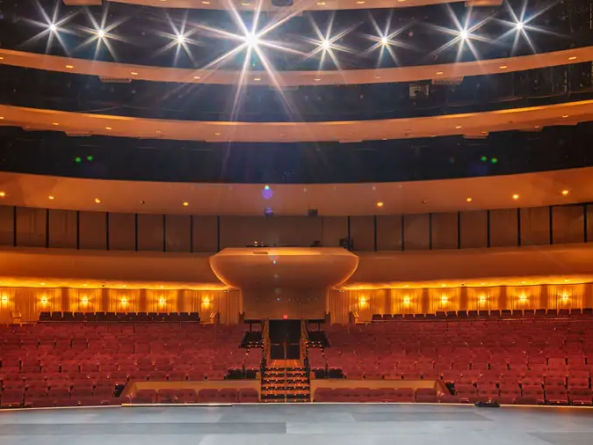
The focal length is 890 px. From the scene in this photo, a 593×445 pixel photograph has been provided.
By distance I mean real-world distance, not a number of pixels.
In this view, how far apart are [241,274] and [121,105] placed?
675 centimetres

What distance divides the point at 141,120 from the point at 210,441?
55.9 ft

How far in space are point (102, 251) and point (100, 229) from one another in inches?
69.5

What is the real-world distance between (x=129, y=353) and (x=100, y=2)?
10.0 m

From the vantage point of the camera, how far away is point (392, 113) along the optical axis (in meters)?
28.2

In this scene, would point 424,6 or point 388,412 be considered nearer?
point 388,412

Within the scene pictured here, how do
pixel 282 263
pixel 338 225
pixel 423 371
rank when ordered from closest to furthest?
pixel 423 371
pixel 282 263
pixel 338 225

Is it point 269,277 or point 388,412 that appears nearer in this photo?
point 388,412

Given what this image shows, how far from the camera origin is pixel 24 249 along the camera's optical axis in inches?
1168

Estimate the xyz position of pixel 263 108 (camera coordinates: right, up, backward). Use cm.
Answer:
(-106, 369, -2882)

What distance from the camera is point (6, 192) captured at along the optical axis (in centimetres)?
2847

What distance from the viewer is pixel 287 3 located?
72.5 ft

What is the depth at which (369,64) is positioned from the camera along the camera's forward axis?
26535 millimetres

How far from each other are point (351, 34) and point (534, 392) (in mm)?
11574

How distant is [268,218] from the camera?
35.0 m

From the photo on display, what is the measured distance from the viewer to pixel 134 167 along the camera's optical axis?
1169 inches

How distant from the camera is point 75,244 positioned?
32570mm

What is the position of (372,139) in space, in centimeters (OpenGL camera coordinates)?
(263, 290, -3111)

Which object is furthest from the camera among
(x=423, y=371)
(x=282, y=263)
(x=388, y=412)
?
(x=282, y=263)

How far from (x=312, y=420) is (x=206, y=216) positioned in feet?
67.0

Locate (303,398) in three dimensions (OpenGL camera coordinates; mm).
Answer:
(177, -4539, -22924)

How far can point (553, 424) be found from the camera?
46.1 ft

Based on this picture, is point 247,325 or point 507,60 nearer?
point 507,60
